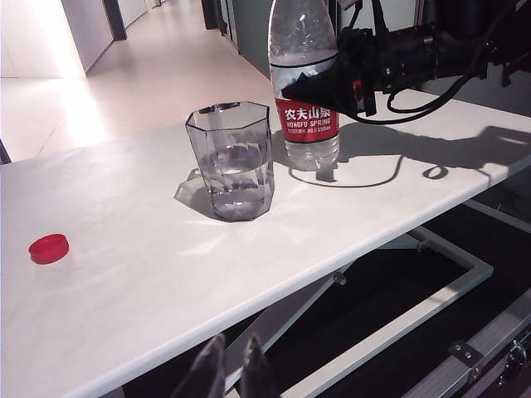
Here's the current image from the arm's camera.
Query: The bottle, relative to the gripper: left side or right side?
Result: Right
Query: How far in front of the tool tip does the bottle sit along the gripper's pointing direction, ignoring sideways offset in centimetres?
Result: Roughly 34.9 centimetres
